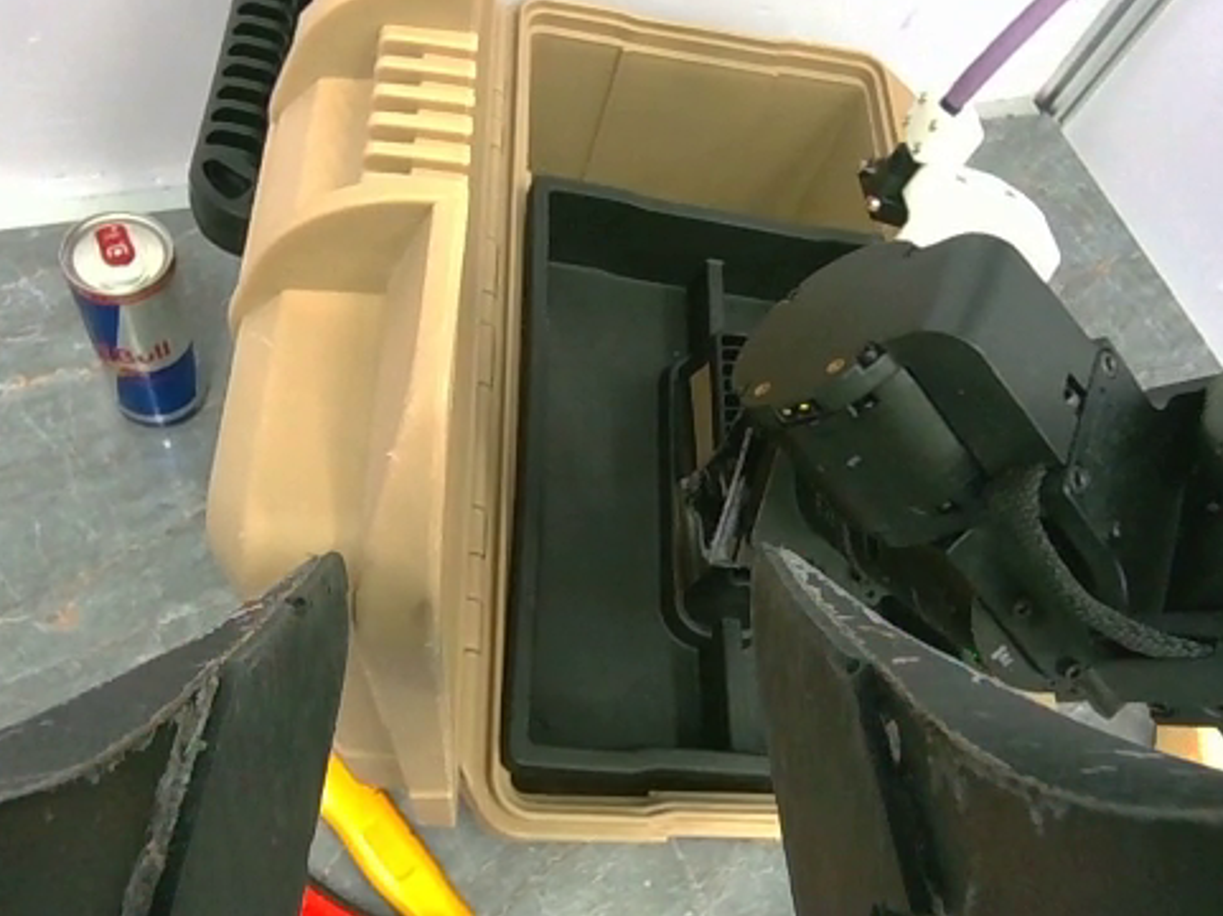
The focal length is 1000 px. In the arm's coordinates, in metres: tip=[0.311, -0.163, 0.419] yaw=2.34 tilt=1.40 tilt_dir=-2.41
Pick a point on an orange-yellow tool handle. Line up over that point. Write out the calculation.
Orange-yellow tool handle: pixel (357, 810)
Going straight down, the gripper lands at: (406, 890)
Error right in the image ≈ -0.027 m
Error up in the image ≈ 0.036 m
Image right, in the arm's axes = (cos(yaw), sin(yaw)) = (cos(2.34), sin(2.34)) = (-0.696, 0.718)
Image up, in the arm's axes = (-sin(yaw), cos(yaw)) = (-0.718, -0.696)
Move = error right * image right + error up * image up = -0.027 * (-0.696, 0.718) + 0.036 * (-0.718, -0.696) = (-0.007, -0.044) m
Goal = tip + move = (0.311, -0.163) + (-0.007, -0.044) = (0.304, -0.207) m
Length of the move = sqrt((-0.007)^2 + (-0.044)^2) = 0.045 m
Lined up to begin with (within 0.02 m)? 0.045 >= 0.02, so no
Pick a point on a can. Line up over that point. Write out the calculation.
Can: pixel (115, 255)
Going straight down, the gripper lands at: (406, 890)
Error right in the image ≈ -0.166 m
Error up in the image ≈ 0.265 m
Image right, in the arm's axes = (cos(yaw), sin(yaw)) = (cos(2.34), sin(2.34)) = (-0.696, 0.718)
Image up, in the arm's axes = (-sin(yaw), cos(yaw)) = (-0.718, -0.696)
Move = error right * image right + error up * image up = -0.166 * (-0.696, 0.718) + 0.265 * (-0.718, -0.696) = (-0.075, -0.304) m
Goal = tip + move = (0.311, -0.163) + (-0.075, -0.304) = (0.236, -0.467) m
Length of the move = sqrt((-0.075)^2 + (-0.304)^2) = 0.313 m
Lined up to begin with (within 0.02 m)? 0.313 >= 0.02, so no
